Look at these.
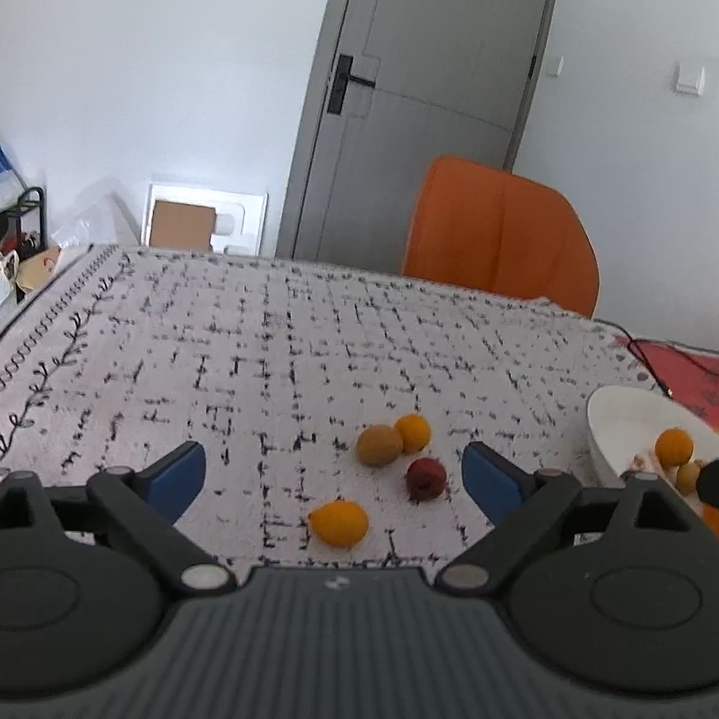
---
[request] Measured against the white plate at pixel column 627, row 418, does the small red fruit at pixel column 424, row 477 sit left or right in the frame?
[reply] left
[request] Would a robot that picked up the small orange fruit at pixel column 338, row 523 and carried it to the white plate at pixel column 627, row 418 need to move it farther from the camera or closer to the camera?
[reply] farther
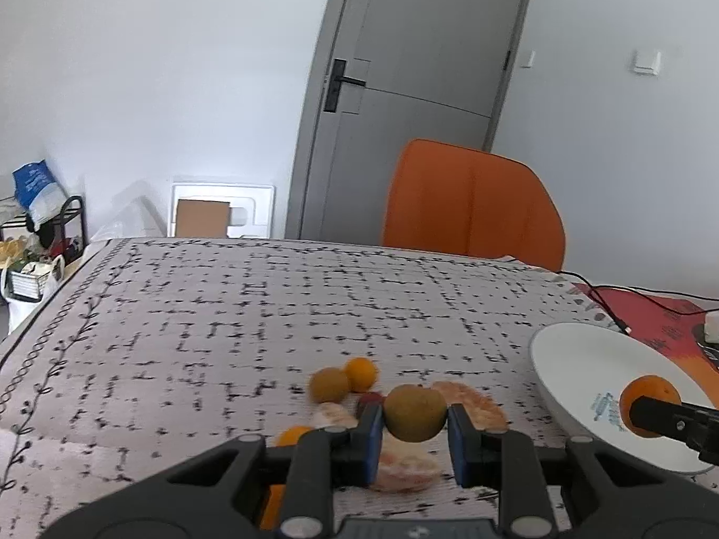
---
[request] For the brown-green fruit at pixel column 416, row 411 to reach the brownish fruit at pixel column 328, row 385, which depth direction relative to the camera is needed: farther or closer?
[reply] farther
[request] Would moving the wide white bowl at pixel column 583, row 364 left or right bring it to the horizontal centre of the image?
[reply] left
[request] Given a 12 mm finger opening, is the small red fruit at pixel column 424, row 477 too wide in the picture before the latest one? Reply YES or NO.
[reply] YES
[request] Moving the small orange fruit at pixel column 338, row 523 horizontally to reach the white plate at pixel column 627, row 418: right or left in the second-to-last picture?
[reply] right
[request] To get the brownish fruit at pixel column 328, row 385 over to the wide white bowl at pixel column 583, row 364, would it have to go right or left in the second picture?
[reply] right
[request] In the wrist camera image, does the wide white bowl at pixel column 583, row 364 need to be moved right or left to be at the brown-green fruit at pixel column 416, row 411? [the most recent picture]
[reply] left
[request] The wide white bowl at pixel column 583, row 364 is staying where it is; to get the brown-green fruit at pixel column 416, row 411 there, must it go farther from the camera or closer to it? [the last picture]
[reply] farther
